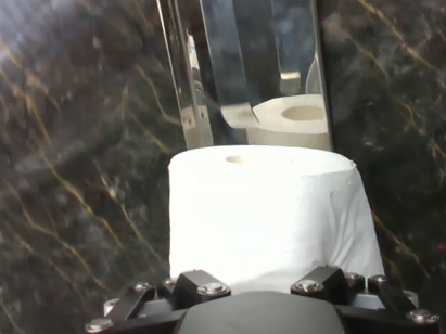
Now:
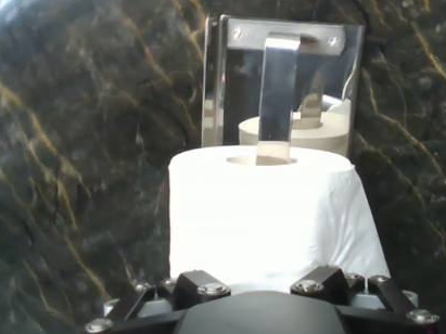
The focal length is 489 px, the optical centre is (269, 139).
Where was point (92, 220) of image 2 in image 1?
[64, 133]
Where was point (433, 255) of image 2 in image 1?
[403, 131]
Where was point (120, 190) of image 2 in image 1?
[86, 99]
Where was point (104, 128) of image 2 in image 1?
[62, 37]
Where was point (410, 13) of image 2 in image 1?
out of view
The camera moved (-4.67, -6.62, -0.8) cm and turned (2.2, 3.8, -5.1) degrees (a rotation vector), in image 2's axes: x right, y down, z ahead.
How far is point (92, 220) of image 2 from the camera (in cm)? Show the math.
Same point in image 1: (64, 133)
Lens distortion: small
With the camera's turn undone = (64, 133) rotated by (-2.2, -3.8, 5.1) degrees = (25, 132)
Disparity in y = 132 - 220 = -88 px
Pixels from centre = 132 - 139 = -7 px
Depth = (focal length * move down - pixels from centre * move ahead) / disparity = (489 * (-6.62) - (-7) * (-0.8)) / (-88) = (-3237.18 - 5.6) / (-88) = -3242.78 / (-88) = 36.8 cm
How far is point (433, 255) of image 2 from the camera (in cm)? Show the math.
Same point in image 1: (403, 131)
Lens distortion: small
With the camera's turn undone = (403, 131) rotated by (-2.2, -3.8, 5.1) degrees = (368, 160)
Disparity in y = 160 - 255 = -95 px
Pixels from centre = 160 - 139 = 21 px
Depth = (focal length * move down - pixels from centre * move ahead) / disparity = (489 * (-6.62) - 21 * (-0.8)) / (-95) = (-3237.18 - (-16.8)) / (-95) = -3220.38 / (-95) = 33.9 cm
